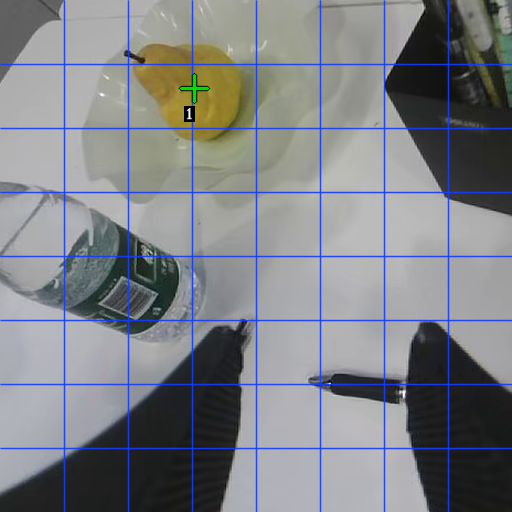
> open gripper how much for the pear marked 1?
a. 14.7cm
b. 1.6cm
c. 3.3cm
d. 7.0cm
d. 7.0cm
